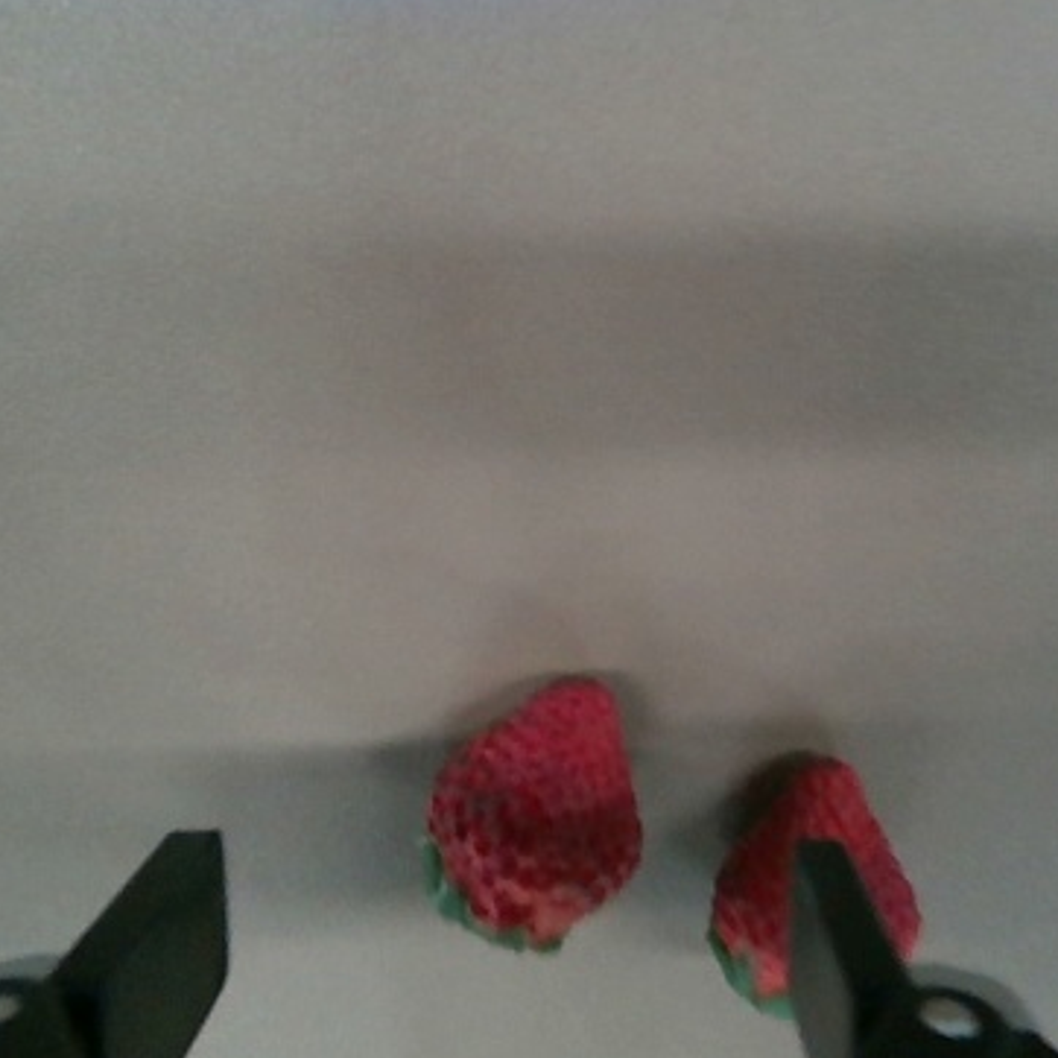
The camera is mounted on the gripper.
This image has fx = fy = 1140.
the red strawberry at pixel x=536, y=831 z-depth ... 167 mm
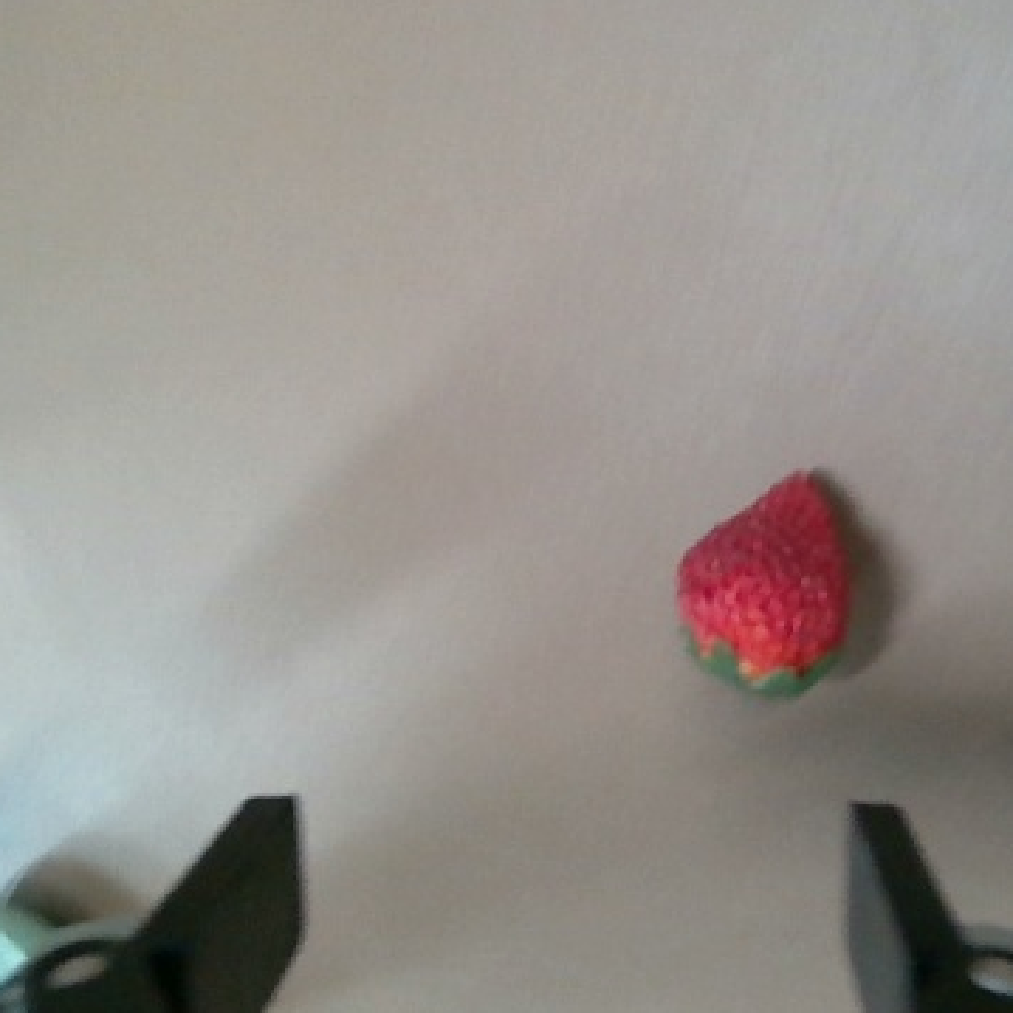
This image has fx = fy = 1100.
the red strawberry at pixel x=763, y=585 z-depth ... 190 mm
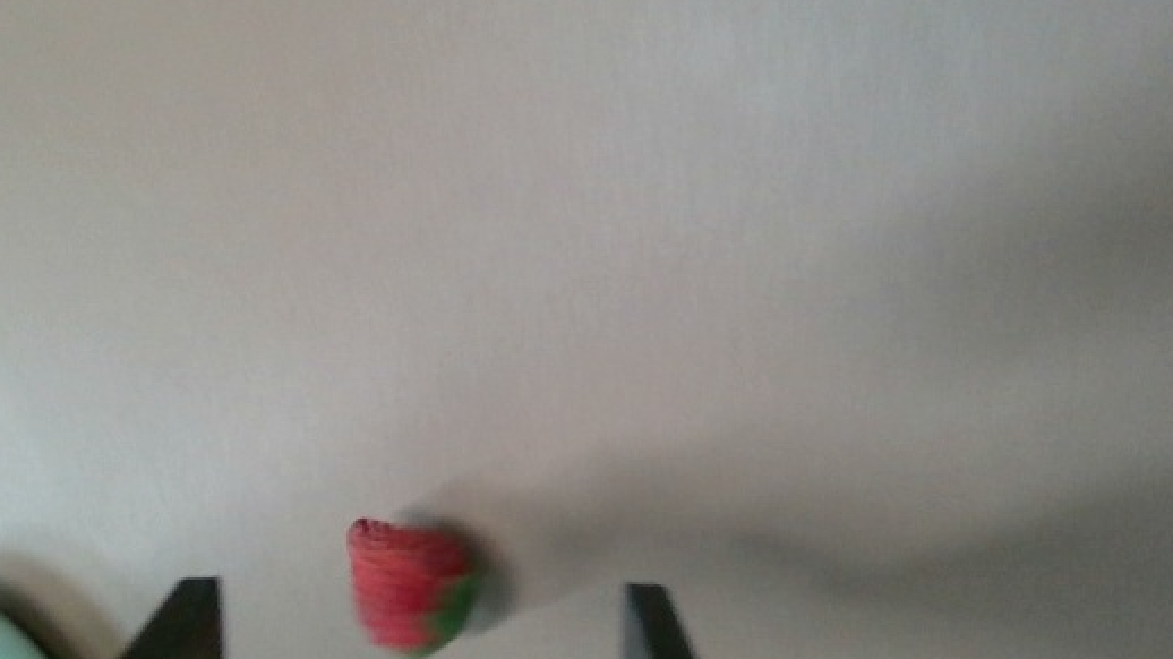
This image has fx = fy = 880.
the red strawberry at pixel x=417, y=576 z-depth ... 221 mm
